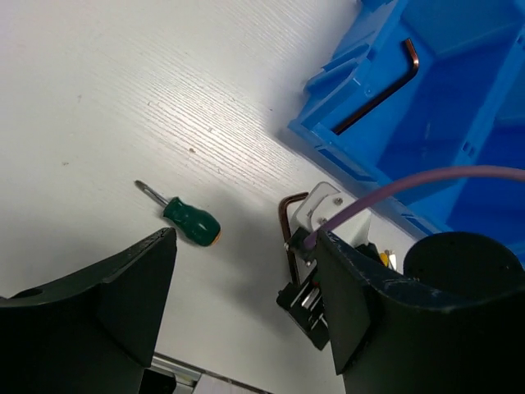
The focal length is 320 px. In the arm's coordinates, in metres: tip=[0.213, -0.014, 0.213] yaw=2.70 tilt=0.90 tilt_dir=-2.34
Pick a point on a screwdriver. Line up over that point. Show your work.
Screwdriver: pixel (199, 226)
Going straight down, the gripper lands at: (183, 207)
Offset right in the image ~ 0.016 m
Offset up in the image ~ -0.019 m
Image right, in the arm's axes = (cos(yaw), sin(yaw)) = (cos(2.70), sin(2.70)) = (-0.904, 0.427)
Image up, in the arm's axes = (-sin(yaw), cos(yaw)) = (-0.427, -0.904)
Move = offset right * image right + offset up * image up = 0.016 * (-0.904, 0.427) + (-0.019) * (-0.427, -0.904) = (-0.006, 0.024) m
Target = tip + move = (0.213, -0.014) + (-0.006, 0.024) = (0.207, 0.010) m
Distance to move = sqrt((-0.006)**2 + 0.024**2) = 0.025 m
Lined up to begin with (within 0.02 m)? 0.025 >= 0.02, so no
